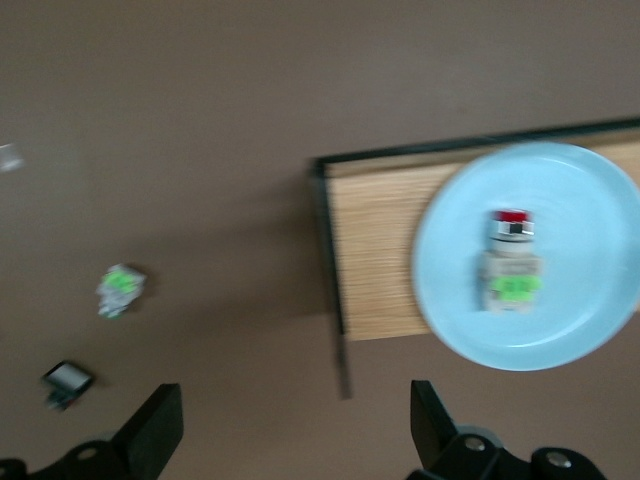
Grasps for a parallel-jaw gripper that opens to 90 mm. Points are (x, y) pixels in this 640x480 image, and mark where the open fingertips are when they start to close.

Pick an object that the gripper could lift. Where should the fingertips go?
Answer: [[101, 281], [145, 301]]

